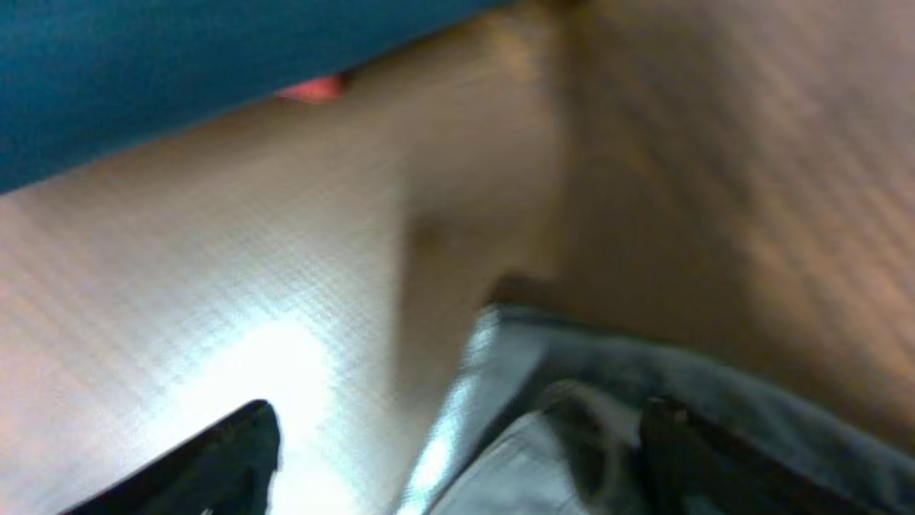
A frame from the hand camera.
### With depth held fixed, what translation aligns the gripper with the navy garment at (x=122, y=69)?
left 5.2 centimeters, then up 6.7 centimeters

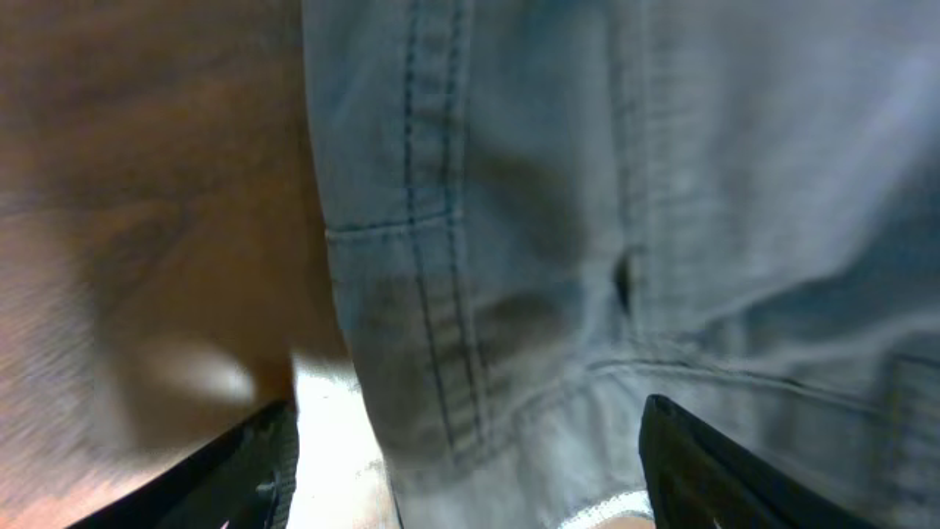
### With depth held fixed, what translation aligns the gripper with the gray cloth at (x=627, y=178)?
right 3.8 centimeters, then up 4.3 centimeters

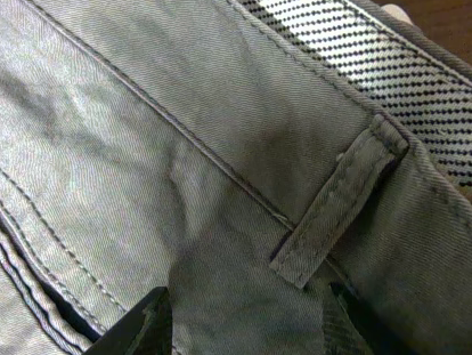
### With depth held fixed, what translation aligns the gripper with the gray cloth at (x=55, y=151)?
left 6.9 centimeters, then up 2.5 centimeters

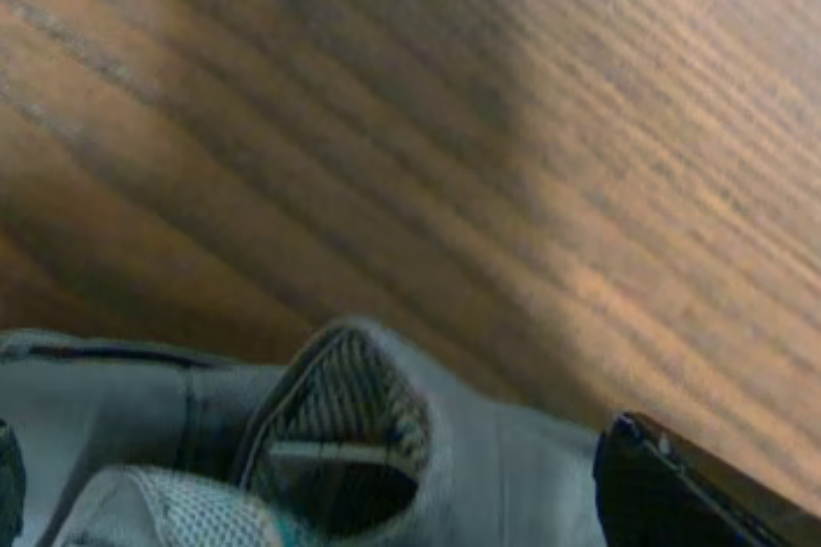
### With depth held fixed, what translation aligns the gripper with the gray cloth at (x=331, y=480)?
right 0.4 centimeters, then down 3.4 centimeters

